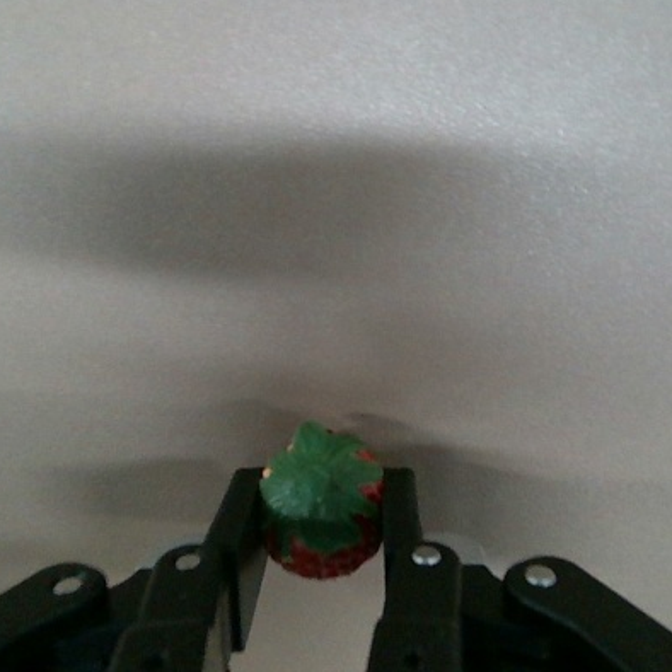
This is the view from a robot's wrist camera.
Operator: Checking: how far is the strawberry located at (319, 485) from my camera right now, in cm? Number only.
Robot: 13.2
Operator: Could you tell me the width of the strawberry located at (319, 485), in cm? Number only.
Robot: 2.4
